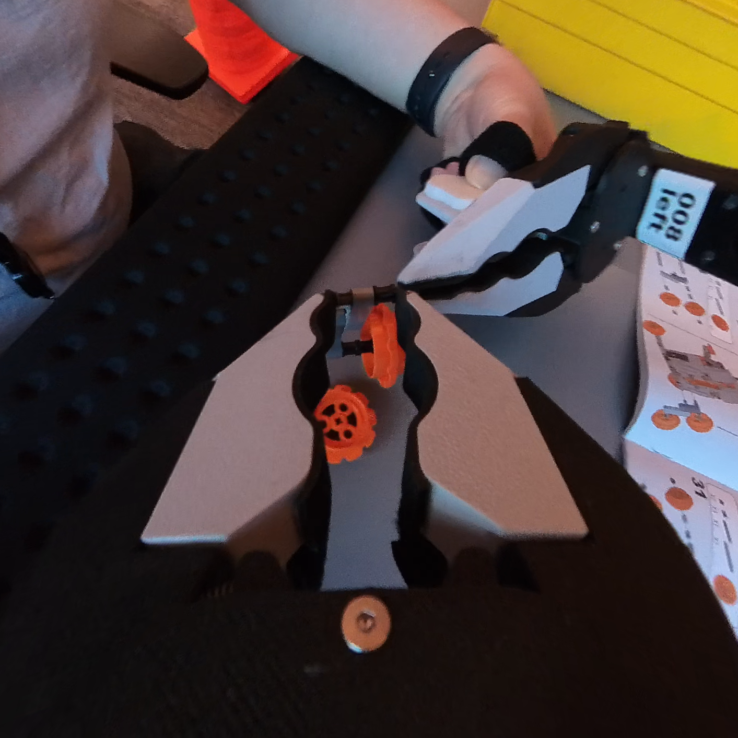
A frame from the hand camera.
Input: What is the true 3D distance from the surface at (664, 16) to the surface at (517, 368)?
Output: 28.7 cm
Input: what depth is the surface at (517, 368) at
Output: 25.9 cm
Input: farther from camera: the surface at (235, 289) than the surface at (664, 16)?
Output: no
Input: hey which is further back, the surface at (264, 11) or the surface at (220, 281)
Output: the surface at (264, 11)
